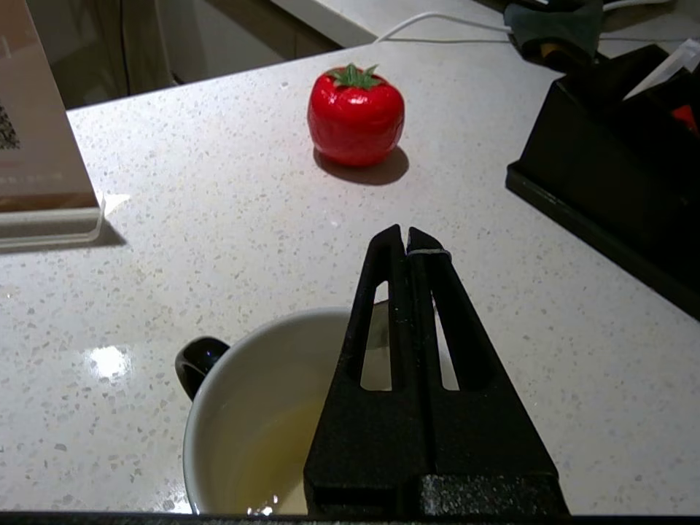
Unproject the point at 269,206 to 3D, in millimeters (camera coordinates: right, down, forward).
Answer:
(-59, -40, 352)

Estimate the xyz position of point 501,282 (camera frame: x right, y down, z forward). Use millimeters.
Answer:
(105, 14, 323)

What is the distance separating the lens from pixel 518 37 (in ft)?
1.930

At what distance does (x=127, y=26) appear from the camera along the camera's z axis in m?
1.361

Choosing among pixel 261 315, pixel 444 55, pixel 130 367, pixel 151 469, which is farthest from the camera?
pixel 444 55

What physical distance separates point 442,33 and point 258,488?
23.86 inches

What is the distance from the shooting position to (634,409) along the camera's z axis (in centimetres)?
26.5

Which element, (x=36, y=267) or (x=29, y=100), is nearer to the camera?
(x=29, y=100)

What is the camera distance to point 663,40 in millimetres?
693

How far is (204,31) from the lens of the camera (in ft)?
3.361

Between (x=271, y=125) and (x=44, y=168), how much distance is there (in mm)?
189

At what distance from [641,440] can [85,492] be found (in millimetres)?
281

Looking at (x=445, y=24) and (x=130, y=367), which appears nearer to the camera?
(x=130, y=367)

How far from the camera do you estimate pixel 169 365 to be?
10.09 inches

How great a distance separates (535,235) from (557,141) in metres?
0.071

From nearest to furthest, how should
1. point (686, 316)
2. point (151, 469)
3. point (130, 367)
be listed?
point (151, 469), point (130, 367), point (686, 316)

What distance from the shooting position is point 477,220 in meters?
0.365

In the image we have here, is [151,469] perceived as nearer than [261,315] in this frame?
Yes

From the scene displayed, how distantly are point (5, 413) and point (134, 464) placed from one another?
0.070 m

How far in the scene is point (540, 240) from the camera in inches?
14.06

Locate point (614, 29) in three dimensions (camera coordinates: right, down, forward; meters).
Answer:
(0.399, -0.351, 0.701)

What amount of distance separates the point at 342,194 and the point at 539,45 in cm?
38.5

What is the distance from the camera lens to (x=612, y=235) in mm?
341
